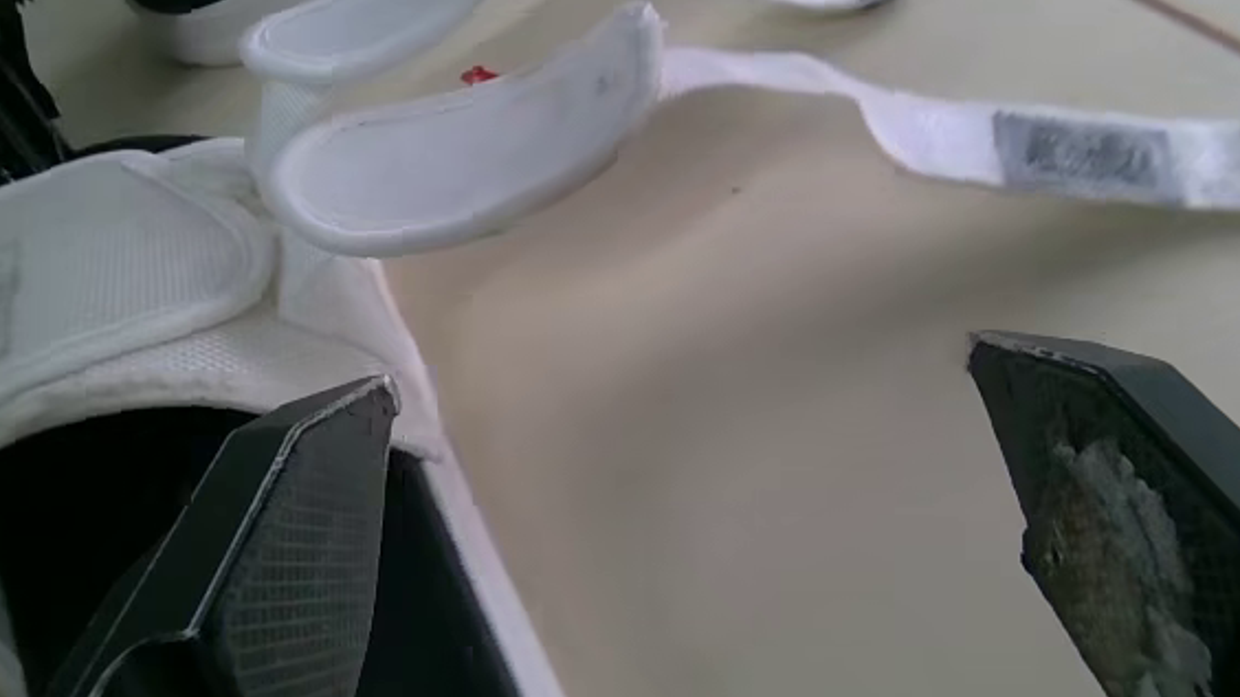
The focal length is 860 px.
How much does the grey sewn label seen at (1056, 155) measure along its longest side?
3 cm
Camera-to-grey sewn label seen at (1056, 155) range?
16 cm
